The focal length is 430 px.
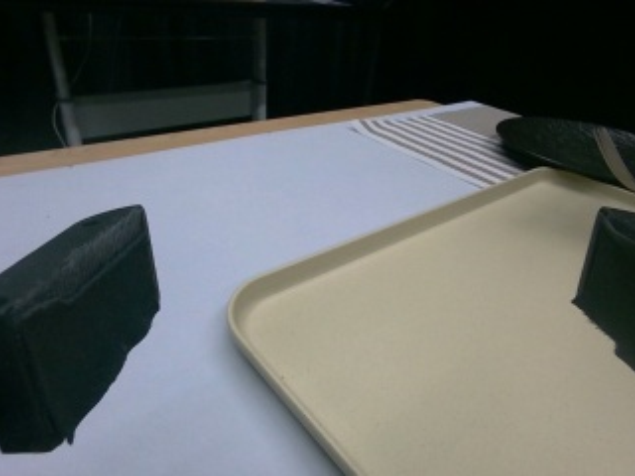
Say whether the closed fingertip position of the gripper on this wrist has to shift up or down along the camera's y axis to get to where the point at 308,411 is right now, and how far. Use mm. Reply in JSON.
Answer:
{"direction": "down", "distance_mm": 74}

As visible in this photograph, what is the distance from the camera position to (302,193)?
0.37 meters

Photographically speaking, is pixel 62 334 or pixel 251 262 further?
pixel 251 262

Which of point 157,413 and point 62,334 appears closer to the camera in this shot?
point 62,334

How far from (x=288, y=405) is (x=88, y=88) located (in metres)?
1.82

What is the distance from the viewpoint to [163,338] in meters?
0.22

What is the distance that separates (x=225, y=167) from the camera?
0.41 metres

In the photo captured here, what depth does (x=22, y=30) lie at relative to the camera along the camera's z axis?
1371 mm

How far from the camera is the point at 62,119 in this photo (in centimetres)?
152.0

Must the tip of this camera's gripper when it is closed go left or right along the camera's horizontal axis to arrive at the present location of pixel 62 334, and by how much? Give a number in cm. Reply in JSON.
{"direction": "left", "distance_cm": 4.8}

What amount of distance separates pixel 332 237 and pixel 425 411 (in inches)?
5.95

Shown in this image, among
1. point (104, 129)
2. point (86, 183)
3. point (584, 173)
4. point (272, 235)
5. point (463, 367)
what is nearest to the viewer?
point (463, 367)

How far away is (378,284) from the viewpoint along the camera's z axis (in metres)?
0.26

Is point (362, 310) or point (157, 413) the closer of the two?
point (157, 413)

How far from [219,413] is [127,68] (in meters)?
1.81

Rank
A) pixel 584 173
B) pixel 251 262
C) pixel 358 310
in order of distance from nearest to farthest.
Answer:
pixel 358 310
pixel 251 262
pixel 584 173

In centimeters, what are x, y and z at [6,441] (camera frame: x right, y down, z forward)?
(-4.5, 3.0, 6.4)

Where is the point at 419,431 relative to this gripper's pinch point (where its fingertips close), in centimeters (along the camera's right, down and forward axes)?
(3.3, 8.6, 7.1)

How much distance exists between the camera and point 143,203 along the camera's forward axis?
33.7 centimetres

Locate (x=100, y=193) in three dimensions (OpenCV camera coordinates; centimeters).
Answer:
(-17.1, -3.5, 34.7)

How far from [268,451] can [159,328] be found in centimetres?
9.1

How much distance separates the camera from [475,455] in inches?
6.69

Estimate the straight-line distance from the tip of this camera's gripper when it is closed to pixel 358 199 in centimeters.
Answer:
26.3

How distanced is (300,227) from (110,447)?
0.19m

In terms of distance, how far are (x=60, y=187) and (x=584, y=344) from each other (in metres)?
0.39

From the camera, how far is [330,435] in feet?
0.54

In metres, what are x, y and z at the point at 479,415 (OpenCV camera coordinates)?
(0.072, 0.079, 0.187)
